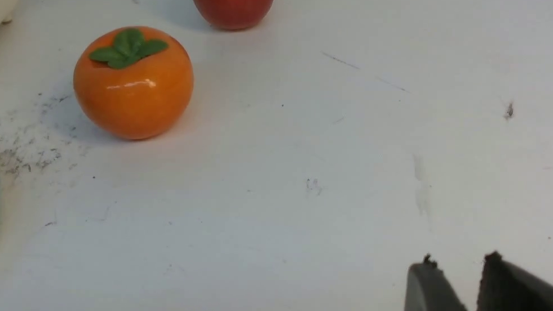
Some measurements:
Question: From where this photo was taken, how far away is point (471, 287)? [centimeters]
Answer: It's roughly 25.6 centimetres from the lens.

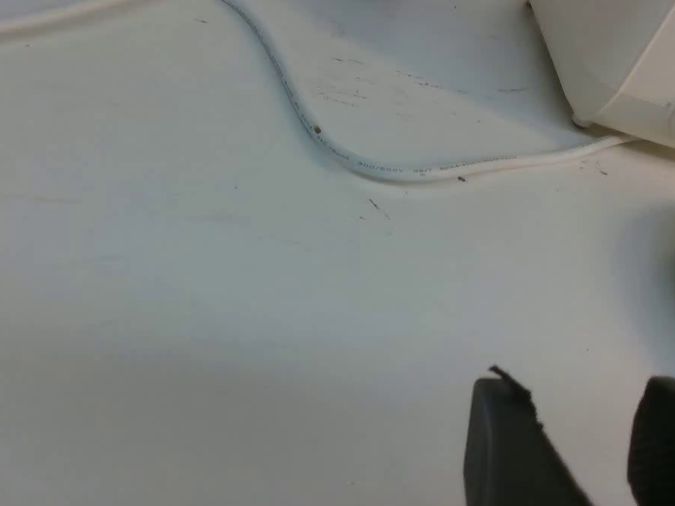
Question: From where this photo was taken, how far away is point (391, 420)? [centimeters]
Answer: It's roughly 23.5 centimetres from the lens.

